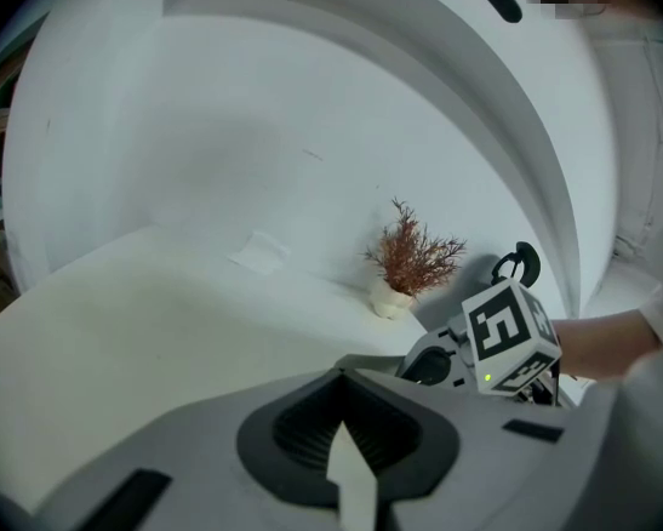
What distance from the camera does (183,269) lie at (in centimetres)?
29.0

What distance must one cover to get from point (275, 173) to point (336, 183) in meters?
0.142

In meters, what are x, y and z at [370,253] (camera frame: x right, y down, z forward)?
(0.109, -0.033, 0.508)

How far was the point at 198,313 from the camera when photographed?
22.6 cm

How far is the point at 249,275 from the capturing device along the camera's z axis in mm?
367

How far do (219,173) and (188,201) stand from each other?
0.105 metres

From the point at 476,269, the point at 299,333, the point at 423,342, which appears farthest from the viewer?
the point at 476,269

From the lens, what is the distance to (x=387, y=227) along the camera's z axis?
484 mm

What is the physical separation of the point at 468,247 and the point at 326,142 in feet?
1.890

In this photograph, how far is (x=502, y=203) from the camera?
1.683ft

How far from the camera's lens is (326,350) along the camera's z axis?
267mm

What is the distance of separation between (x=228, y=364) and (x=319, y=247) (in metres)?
0.349

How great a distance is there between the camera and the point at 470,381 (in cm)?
13.4

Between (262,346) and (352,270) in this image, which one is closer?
(262,346)

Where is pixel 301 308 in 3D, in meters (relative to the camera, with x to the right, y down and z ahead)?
(-0.059, 0.082, 0.343)

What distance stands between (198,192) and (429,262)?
574mm

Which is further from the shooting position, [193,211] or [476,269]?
[476,269]

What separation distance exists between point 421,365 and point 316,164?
1.453 feet

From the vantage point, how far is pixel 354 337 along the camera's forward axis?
32.5 centimetres

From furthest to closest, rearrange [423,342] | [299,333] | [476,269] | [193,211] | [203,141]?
1. [476,269]
2. [193,211]
3. [203,141]
4. [299,333]
5. [423,342]

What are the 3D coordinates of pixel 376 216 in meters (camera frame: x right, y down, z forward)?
(0.117, -0.131, 0.469)

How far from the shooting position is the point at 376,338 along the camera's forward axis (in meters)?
0.348

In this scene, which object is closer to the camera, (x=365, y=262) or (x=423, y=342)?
(x=423, y=342)
